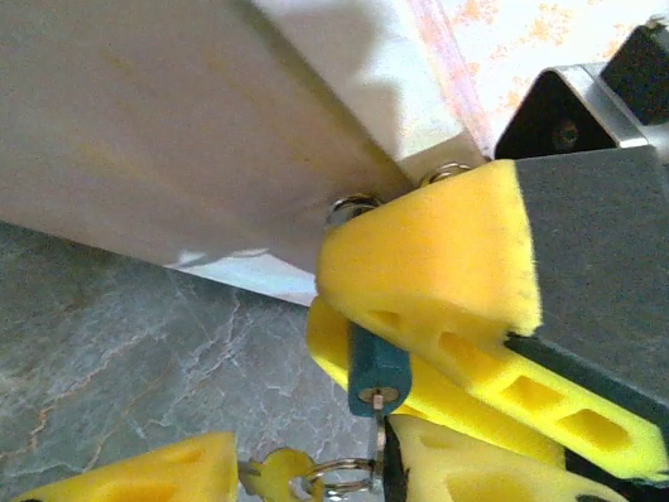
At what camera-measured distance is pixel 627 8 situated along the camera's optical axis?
62.4 cm

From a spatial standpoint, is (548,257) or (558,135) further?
(558,135)

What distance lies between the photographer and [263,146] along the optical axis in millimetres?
88

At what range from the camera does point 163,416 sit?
0.126m

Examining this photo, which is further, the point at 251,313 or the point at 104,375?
the point at 251,313

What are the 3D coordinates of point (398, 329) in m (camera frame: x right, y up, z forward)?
(0.011, -0.014, 0.087)

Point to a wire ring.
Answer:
[346,478]

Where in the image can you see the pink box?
(94, 119)

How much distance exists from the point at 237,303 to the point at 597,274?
0.381 feet

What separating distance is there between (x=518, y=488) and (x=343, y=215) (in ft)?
0.199

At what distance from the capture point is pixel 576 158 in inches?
3.80

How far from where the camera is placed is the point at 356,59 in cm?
6.9

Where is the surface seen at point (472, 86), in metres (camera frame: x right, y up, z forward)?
(0.192, 0.230, 0.709)

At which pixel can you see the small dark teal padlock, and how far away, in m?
(376, 371), 0.092 m

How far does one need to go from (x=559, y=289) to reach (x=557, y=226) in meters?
0.012

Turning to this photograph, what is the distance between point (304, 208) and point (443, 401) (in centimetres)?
5.2

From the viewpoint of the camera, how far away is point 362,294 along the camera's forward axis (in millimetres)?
85

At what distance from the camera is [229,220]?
0.111m

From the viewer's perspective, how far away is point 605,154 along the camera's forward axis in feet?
0.323

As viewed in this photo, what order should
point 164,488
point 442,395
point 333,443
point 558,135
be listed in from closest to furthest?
point 164,488 < point 442,395 < point 558,135 < point 333,443

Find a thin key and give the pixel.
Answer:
(380, 431)
